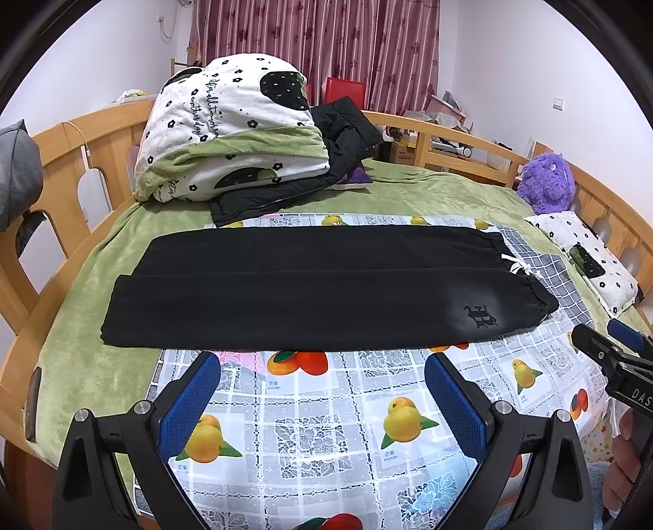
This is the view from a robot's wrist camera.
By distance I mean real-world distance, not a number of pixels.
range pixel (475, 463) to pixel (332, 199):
29.1 in
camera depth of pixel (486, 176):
44.0 in
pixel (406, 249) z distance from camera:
21.5 in
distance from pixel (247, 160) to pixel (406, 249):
18.2 in
